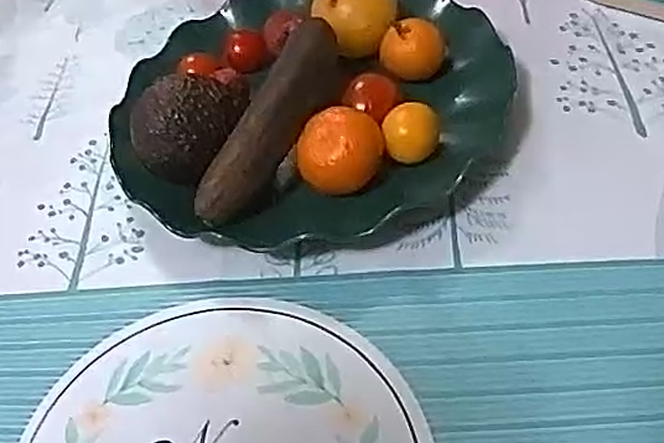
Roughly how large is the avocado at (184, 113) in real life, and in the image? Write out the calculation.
True size ≈ 5.7 cm
Opposite edges: (149, 168), (208, 78)
Size in the image = √((208 - 149)² + (168 - 78)²) = 108 px
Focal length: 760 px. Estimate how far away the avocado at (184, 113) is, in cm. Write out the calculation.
Distance = focal length × true size / size in the image = 760 × 5.7 / 108 = 40.1 cm
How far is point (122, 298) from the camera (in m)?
0.386
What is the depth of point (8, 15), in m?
0.597
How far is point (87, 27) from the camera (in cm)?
55.3
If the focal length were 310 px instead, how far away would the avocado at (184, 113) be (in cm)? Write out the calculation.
Distance = focal length × true size / size in the image = 310 × 5.7 / 108 = 16.4 cm
